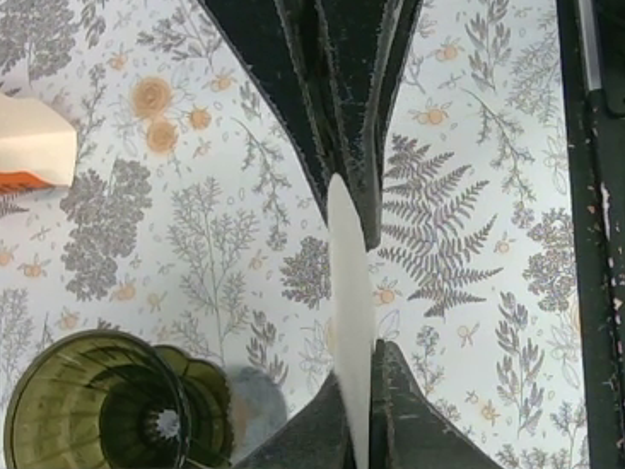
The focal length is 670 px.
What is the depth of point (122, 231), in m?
0.589
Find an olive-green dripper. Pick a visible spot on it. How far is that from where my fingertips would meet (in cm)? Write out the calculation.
Where the fingertips would meet: at (369, 359), depth ≈ 14.9 cm
Olive-green dripper: at (108, 401), depth ≈ 39.2 cm
Forward = object depth − fingertip depth = 39.2 − 14.9 = 24.3 cm
Right of the fingertips ≈ -15.7 cm
Down from the fingertips ≈ 5.7 cm
Total distance = √(forward² + right² + down²) = √(24.3² + (-15.7)² + 5.7²) = 29.5 cm
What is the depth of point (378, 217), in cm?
16.9
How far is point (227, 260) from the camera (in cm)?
56.7
